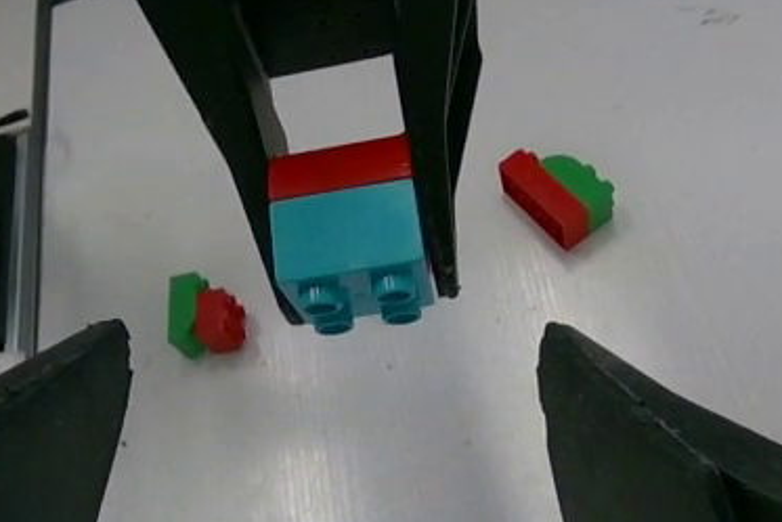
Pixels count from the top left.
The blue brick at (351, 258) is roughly 0.031 m across.
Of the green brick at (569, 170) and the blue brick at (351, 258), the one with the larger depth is the green brick.
